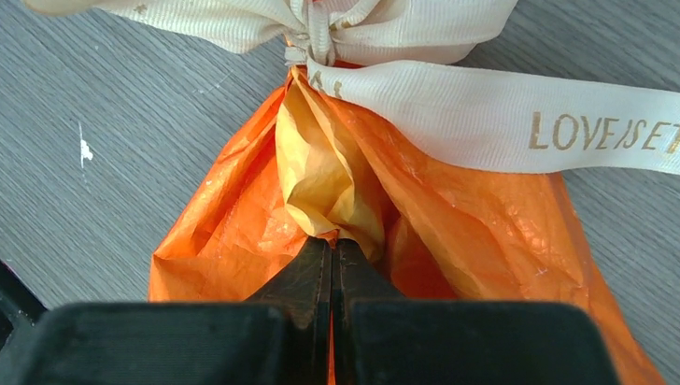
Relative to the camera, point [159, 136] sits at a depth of 19.5 cm.
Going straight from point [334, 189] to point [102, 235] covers 16.3 cm.
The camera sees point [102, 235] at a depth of 21.6 cm.
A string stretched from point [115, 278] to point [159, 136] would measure 8.3 cm.
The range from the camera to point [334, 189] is 11.6 cm.
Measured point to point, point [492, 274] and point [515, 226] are 1.5 cm apart.
